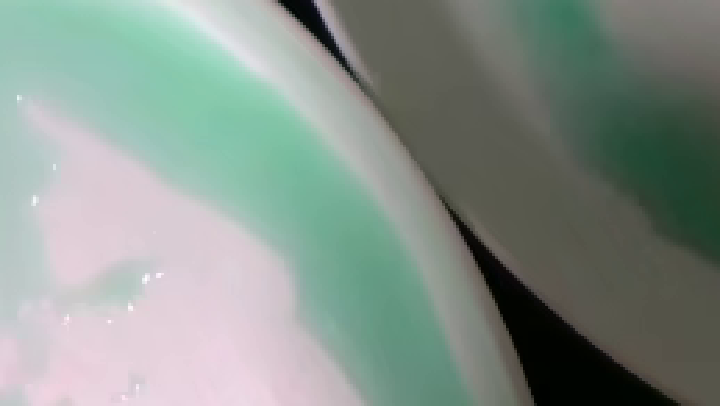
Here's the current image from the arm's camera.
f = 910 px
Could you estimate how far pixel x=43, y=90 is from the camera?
0.124 metres.
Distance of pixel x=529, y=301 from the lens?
0.101 metres.
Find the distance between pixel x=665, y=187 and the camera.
0.096 metres.
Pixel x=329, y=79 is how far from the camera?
0.103 metres.
